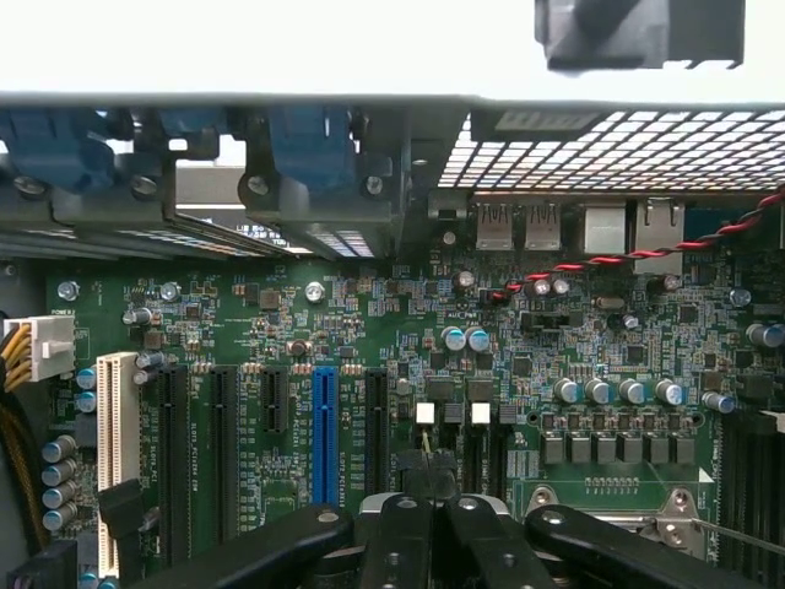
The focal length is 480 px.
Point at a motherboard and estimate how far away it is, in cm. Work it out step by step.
Location: (268, 389)
Endpoints: (52, 418), (754, 399)
Span in the image = √((754 - 52)² + (418 - 399)²) = 702 px
Real span ≈ 28.6 cm
Distance = focal length × real span / span in the image = 480 × 28.6 / 702 = 19.6 cm
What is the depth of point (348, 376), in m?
0.196
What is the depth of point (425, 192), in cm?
15.9
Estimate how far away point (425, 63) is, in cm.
4.5
